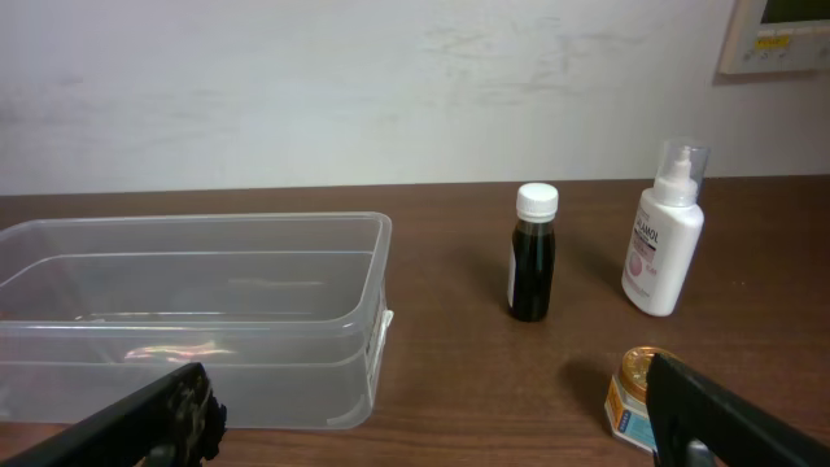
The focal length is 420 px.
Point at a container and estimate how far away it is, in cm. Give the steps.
Position in the image: (632, 365)
Edge pixels: (627, 441), (647, 347)
Size in pixels = √((647 - 627)² + (441 - 347)²) = 96 px
Actual size ≈ 5.9 cm
Distance from the camera = focal length · actual size / size in pixels = 420 · 5.9 / 96 = 25.8 cm
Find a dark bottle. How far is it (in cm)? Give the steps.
Position in the image: (537, 203)
Edge pixels: (511, 250), (553, 254)
Size in pixels = √((553 - 511)² + (254 - 250)²) = 42 px
Actual size ≈ 3.3 cm
Distance from the camera = focal length · actual size / size in pixels = 420 · 3.3 / 42 = 33.0 cm
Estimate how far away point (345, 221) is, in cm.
32.7
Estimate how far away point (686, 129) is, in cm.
57.4
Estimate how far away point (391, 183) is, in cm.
63.8
